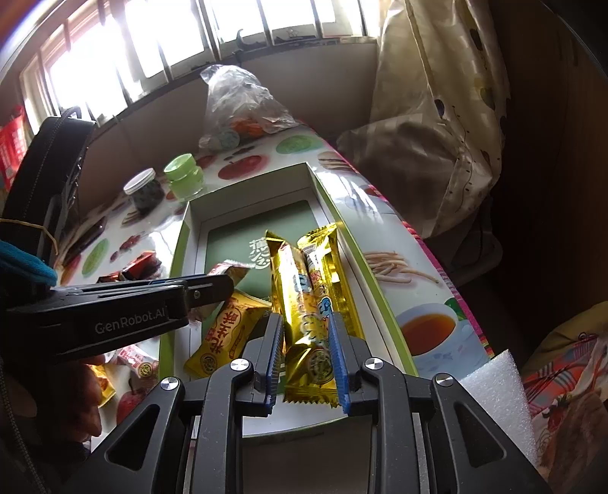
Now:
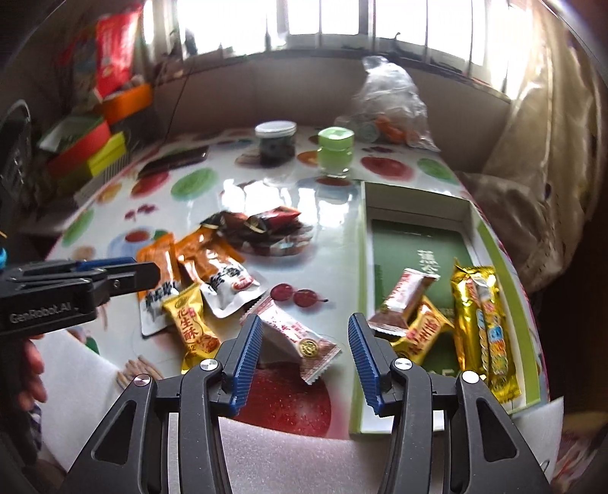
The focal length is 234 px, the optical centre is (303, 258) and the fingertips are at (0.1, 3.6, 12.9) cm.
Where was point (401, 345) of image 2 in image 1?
[203, 349]
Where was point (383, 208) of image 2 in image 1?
[221, 214]
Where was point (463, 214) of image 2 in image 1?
[307, 179]
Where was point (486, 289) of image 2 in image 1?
[314, 255]
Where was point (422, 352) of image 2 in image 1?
[225, 348]
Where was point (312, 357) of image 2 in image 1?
[149, 376]
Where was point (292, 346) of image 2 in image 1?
[135, 371]
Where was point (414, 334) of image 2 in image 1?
[212, 333]
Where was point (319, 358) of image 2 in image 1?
[155, 376]
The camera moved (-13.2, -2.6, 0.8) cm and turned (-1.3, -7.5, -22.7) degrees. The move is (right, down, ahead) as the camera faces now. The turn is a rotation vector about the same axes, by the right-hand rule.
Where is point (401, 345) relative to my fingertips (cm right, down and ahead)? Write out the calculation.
Match in image 1: (203, 349)
Lens distortion: too large to triangulate
Estimated depth ≈ 14.0 cm
Right of the camera ≈ 6.6 cm
Down from the camera ≈ 5.8 cm
From the fingertips = (right, down, depth) - fingertips = (6.6, 5.8, 14.0) - (0.1, 3.6, 12.9) = (6.5, 2.2, 1.1) cm
Between the fingers? no
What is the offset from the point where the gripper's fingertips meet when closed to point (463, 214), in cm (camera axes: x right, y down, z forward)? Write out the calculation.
Match in image 1: (307, 179)
Lens distortion: too large to triangulate
Estimated depth ≈ 24.6 cm
Right of the camera ≈ 20.6 cm
Down from the camera ≈ -5.6 cm
From the fingertips = (right, down, depth) - fingertips = (20.6, -5.6, 24.6) - (0.1, 3.6, 12.9) = (20.5, -9.2, 11.7) cm
Between the fingers? no
